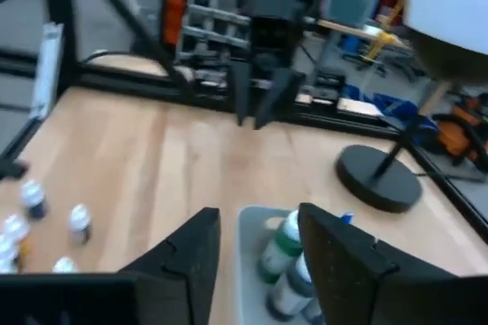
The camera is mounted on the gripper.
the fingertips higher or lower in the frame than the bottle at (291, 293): higher
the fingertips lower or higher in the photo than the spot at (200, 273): higher
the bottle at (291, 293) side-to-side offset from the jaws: 4.4 cm to the right
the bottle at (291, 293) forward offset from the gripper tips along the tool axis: 11.5 cm
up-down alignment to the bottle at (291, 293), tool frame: 15.1 cm down
